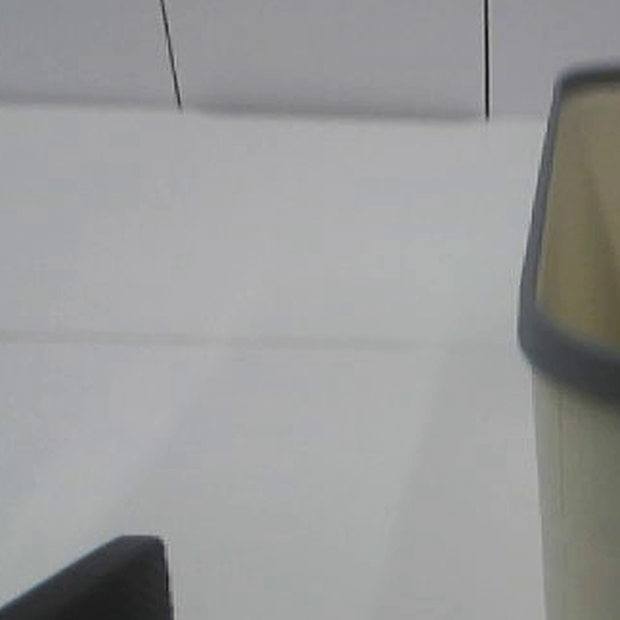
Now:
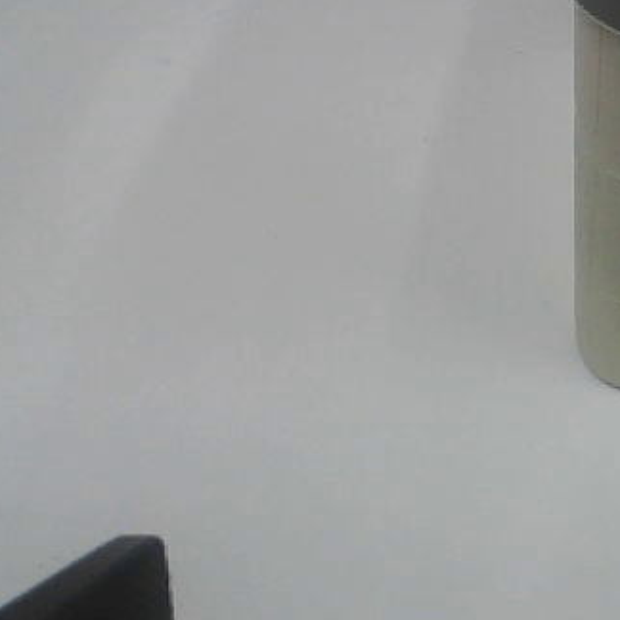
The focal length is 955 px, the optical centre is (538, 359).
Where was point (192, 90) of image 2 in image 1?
[145, 464]
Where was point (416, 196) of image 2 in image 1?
[373, 567]
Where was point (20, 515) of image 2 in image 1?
out of view
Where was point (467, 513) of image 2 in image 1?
out of view
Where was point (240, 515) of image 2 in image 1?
out of view
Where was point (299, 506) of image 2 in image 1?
out of view
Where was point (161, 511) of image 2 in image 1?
out of view
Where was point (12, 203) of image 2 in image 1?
out of view
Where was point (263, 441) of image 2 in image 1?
out of view
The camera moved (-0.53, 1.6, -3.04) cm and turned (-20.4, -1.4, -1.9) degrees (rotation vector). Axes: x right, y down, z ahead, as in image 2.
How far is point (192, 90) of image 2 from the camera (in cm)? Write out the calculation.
In image 1: (145, 464)
Lens distortion: small
Corrected for the turn = (145, 464) rotated by (20.4, 1.4, 1.9) degrees = (164, 106)
Shift in x = 164 - 192 = -28 px
Pixels from centre = 164 - 538 = -374 px
Depth = (focal length × move right - pixels from centre × move ahead) / shift = (955 × (-0.53) - (-374) × (-3.04)) / (-28) = (-506.15 - 1136.96) / (-28) = -1643.11 / (-28) = 58.7 cm
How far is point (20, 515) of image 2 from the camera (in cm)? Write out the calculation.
In image 1: out of view, so can't triangulate
Depth by eye ≈ 39.4 cm
